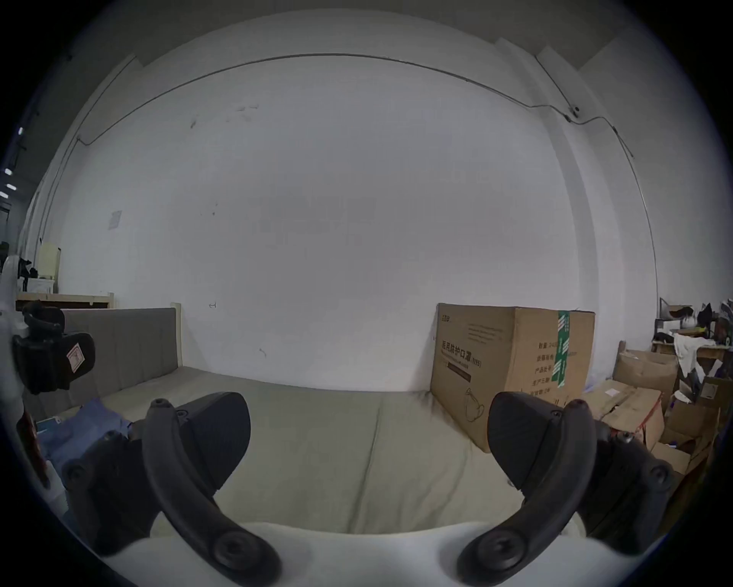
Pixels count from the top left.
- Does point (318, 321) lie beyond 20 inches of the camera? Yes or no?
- yes
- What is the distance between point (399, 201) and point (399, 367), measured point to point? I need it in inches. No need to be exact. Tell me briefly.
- 36 inches or so.
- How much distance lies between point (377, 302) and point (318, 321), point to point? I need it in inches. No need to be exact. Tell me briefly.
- About 12 inches.
